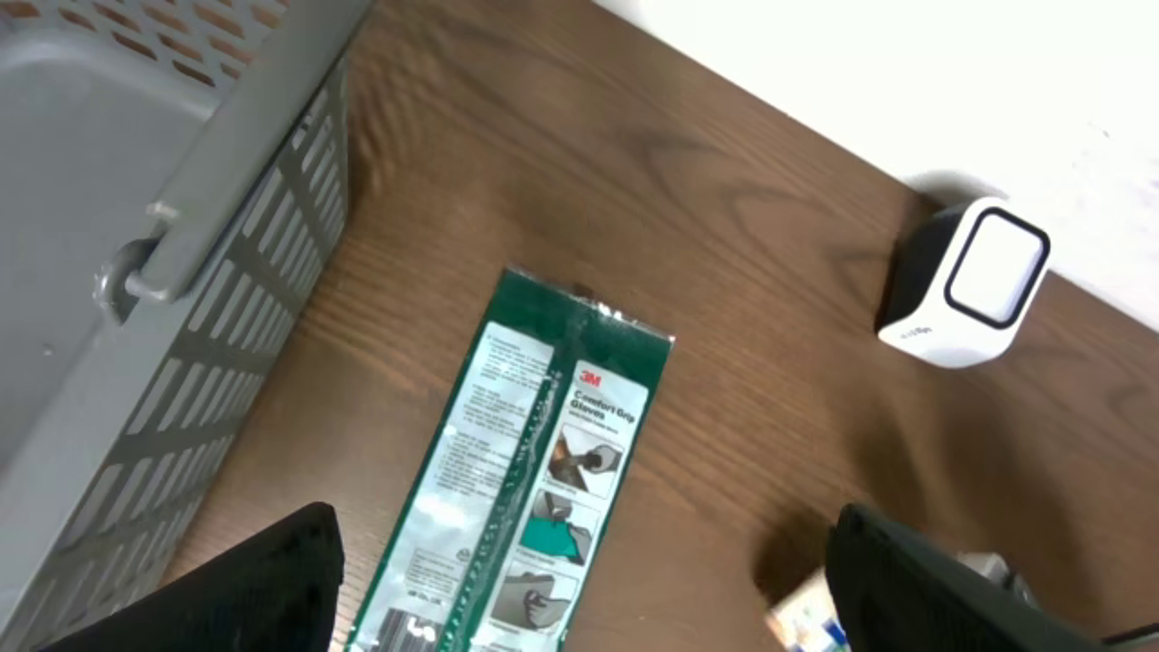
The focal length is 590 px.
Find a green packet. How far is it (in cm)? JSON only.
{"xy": [500, 527], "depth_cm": 39.5}
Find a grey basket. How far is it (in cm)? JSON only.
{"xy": [174, 96], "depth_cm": 37.3}
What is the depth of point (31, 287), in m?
0.343
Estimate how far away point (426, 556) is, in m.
0.383
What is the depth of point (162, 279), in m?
0.133
